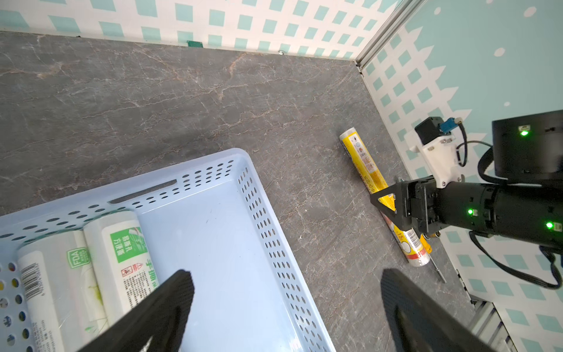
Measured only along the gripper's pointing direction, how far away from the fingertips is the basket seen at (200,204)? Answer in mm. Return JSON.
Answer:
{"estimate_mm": 184}
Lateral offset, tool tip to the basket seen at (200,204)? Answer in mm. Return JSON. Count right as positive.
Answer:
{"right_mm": -127}
